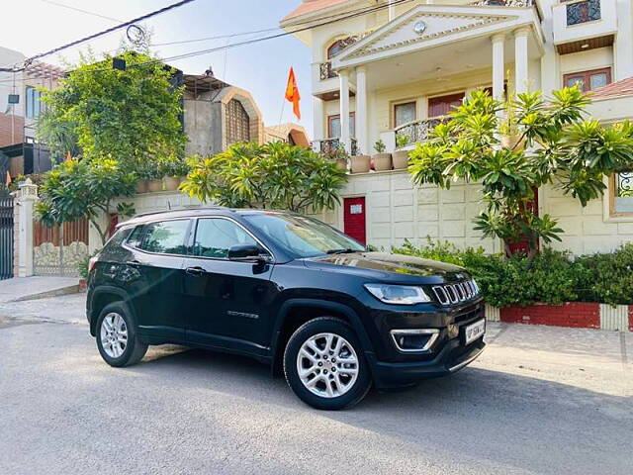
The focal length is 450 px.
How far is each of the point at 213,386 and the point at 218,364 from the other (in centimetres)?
79

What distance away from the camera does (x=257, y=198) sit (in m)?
10.4

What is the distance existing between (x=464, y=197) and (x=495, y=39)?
5565mm

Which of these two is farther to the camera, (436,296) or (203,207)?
(203,207)

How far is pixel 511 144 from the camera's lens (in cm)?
861

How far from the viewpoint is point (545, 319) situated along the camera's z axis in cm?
744

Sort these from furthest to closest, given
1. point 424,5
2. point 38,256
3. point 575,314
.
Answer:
point 38,256
point 424,5
point 575,314

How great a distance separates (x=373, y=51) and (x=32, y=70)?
27320mm

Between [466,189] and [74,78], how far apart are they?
11837 mm

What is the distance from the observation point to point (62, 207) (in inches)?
508

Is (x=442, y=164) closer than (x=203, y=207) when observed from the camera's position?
No

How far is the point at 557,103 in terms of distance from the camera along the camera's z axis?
715 centimetres

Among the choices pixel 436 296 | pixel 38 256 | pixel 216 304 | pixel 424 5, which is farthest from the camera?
pixel 38 256

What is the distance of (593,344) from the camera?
6191mm

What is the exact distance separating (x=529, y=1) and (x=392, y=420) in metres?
13.2

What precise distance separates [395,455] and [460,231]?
703 centimetres

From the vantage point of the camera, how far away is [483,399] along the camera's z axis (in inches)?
164

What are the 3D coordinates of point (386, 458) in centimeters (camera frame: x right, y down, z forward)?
(47, 148, 304)

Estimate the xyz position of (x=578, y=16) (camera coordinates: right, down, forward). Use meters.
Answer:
(7.67, -6.48, 13.33)

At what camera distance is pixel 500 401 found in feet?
13.5

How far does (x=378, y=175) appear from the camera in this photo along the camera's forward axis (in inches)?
409

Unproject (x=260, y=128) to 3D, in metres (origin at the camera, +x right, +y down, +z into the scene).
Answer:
(-3.34, -6.52, 27.14)

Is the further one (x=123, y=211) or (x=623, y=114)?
(x=123, y=211)
